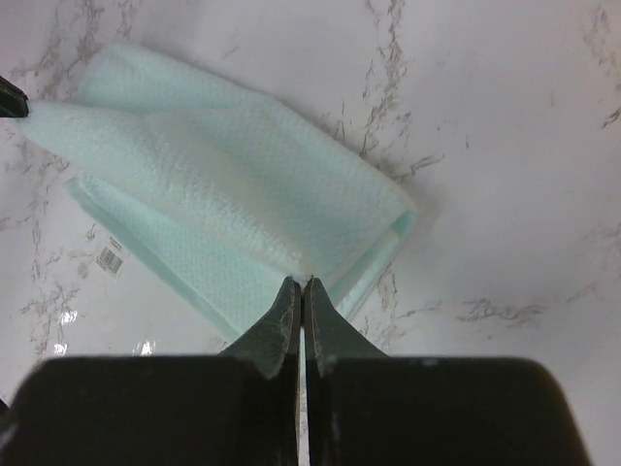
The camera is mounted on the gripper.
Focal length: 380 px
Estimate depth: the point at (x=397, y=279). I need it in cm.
21.4 centimetres
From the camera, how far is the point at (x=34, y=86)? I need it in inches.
12.9 inches
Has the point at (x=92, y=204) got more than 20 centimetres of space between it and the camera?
yes
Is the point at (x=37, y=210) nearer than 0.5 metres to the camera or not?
yes
